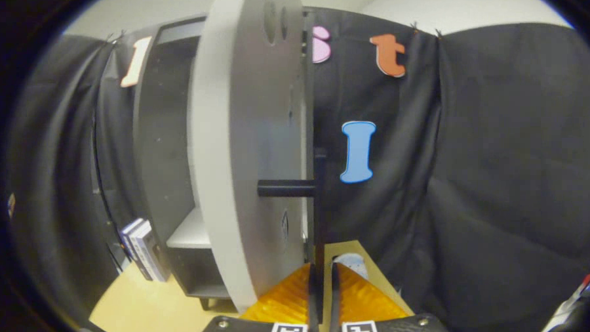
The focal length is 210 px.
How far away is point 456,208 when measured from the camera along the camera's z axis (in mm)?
727

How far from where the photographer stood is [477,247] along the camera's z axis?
58.2 centimetres

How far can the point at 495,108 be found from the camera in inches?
20.22

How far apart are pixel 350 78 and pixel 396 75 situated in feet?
0.778

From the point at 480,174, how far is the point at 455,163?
0.146m

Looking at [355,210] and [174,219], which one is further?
[355,210]

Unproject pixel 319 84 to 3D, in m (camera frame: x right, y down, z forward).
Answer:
(0.094, -0.406, 0.863)

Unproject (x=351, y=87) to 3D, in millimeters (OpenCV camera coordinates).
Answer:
(238, -404, 872)

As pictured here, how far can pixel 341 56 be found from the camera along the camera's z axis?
0.835 metres

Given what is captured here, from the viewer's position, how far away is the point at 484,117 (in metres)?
0.580

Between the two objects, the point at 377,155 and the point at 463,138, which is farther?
the point at 377,155

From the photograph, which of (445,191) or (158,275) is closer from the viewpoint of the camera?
(158,275)

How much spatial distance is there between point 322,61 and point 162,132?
0.712 meters

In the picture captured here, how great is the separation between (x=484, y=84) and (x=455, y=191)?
56.5cm

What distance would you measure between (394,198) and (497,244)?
0.585 m

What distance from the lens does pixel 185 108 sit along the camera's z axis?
632mm

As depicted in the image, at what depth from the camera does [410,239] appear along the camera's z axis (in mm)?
1043

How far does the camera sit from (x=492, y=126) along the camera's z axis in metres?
0.542

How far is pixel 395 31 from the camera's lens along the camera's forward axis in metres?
0.795

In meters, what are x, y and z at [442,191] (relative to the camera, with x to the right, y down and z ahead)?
(0.680, 0.127, 0.819)

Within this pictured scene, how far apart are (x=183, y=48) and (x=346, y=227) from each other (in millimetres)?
1114
